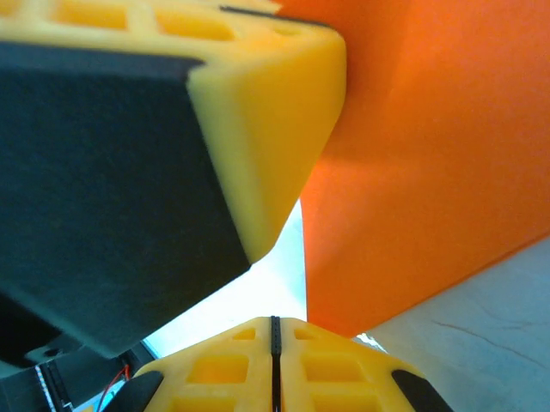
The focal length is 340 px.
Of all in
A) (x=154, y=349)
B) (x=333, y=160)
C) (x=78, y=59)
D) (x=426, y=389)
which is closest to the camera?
(x=78, y=59)

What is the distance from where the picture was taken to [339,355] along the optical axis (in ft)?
0.23

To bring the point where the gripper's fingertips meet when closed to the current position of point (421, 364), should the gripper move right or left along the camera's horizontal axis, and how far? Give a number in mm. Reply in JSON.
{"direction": "right", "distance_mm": 33}

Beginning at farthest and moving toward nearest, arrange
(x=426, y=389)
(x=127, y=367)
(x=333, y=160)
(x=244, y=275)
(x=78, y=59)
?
(x=127, y=367) → (x=244, y=275) → (x=333, y=160) → (x=426, y=389) → (x=78, y=59)

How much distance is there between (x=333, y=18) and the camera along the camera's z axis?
0.06 meters

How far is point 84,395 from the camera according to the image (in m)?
0.32

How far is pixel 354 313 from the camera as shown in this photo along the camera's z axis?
0.09m

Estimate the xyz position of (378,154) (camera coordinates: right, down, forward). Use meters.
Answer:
(0.022, -0.011, 0.068)

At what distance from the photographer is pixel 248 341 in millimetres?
75

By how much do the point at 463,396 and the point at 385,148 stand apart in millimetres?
55

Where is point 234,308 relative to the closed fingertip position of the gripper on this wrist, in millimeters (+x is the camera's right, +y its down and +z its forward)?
(-17, 8, 49)

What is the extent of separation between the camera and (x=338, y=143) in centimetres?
7.4

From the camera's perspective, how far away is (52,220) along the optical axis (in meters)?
0.04

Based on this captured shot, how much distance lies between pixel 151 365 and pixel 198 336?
0.426ft

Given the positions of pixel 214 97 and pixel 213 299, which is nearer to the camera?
pixel 214 97

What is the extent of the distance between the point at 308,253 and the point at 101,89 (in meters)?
0.07

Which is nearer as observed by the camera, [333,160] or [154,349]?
[333,160]

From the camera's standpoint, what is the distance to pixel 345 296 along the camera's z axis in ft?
0.29

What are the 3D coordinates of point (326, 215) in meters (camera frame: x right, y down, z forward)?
(0.014, 0.002, 0.084)

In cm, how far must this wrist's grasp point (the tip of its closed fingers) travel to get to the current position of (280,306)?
2.2

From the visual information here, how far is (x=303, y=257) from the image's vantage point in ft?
0.32

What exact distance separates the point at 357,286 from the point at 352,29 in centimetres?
5.7

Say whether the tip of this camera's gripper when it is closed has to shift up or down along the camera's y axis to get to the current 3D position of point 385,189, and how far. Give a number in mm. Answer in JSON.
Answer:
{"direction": "up", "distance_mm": 39}

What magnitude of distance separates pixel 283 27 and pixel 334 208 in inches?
1.66

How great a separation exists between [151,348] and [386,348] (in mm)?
273

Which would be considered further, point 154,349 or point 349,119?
point 154,349

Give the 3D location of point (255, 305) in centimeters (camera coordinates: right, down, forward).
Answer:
(-0.6, 3.7, 12.7)
